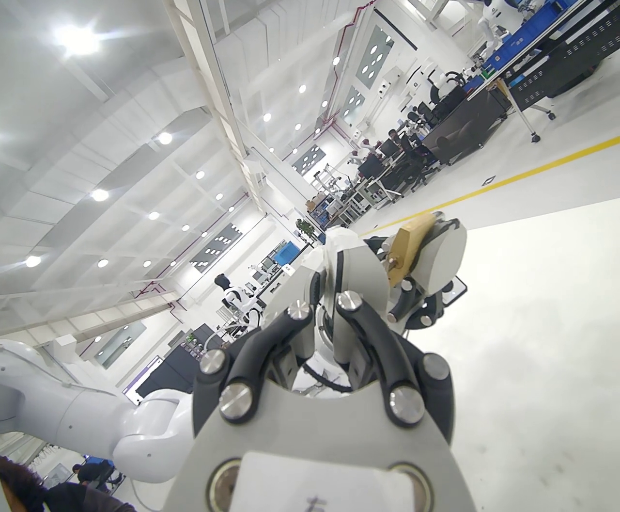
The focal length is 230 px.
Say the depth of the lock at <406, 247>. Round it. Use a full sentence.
In camera coordinates, the lock at <406, 247> has a depth of 15 centimeters.
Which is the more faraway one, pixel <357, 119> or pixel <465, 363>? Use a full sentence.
Depth comparison of pixel <357, 119> and pixel <465, 363>: the farther is pixel <357, 119>.
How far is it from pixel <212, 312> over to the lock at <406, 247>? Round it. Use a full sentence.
Measured in 3D, the distance from pixel <212, 312> to the lock at <406, 247> is 689 centimeters.
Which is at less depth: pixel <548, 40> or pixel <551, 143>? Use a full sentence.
From the camera's viewpoint, the closer of pixel <548, 40> and pixel <551, 143> is pixel <548, 40>.
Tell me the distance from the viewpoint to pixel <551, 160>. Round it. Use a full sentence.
The range from the camera to pixel <551, 160> is 171 centimeters.
